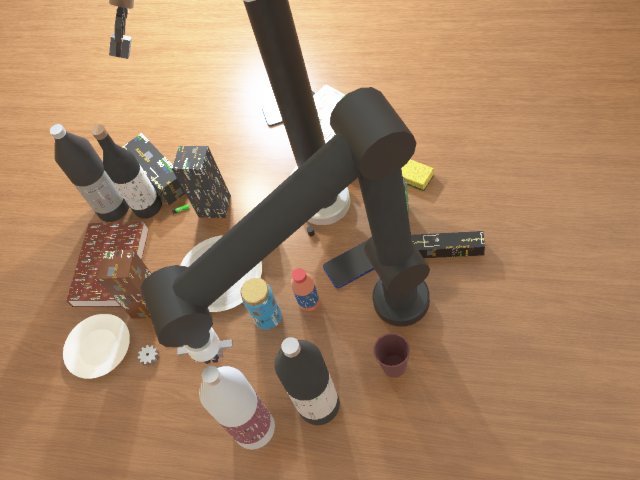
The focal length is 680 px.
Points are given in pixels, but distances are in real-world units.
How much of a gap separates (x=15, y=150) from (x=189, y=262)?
705 mm

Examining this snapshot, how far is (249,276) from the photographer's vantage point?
5.214 ft

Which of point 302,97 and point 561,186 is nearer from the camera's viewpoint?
point 302,97

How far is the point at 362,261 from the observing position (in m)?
1.565

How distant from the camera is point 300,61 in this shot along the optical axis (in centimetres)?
126.4

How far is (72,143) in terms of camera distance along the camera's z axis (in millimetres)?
1538

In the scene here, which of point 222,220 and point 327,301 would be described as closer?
point 327,301

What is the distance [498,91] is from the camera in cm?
177.8

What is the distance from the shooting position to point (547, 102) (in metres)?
1.734

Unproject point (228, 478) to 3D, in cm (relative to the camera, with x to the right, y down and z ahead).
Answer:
(-18.3, 47.6, 136.2)

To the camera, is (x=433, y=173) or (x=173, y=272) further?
(x=433, y=173)

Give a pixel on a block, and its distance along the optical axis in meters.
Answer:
(124, 46), 1.518 meters

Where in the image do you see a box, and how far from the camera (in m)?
(156, 168), 1.733 m

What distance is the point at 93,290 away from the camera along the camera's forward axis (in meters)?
1.608

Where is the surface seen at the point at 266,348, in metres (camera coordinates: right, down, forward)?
(-0.117, 0.238, 1.498)

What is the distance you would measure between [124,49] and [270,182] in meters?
0.469

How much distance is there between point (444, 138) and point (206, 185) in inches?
23.97

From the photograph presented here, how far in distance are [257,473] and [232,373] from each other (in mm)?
282

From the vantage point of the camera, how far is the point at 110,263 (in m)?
1.442
